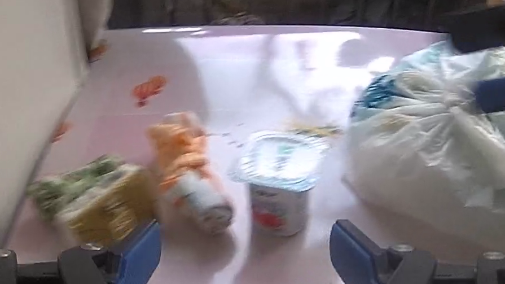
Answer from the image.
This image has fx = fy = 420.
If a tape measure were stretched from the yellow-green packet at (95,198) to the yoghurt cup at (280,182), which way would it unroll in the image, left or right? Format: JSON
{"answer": "right"}
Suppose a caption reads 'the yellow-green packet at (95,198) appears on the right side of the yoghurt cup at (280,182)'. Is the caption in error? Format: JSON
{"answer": "yes"}
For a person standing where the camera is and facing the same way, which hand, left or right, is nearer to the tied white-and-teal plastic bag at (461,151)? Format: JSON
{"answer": "right"}
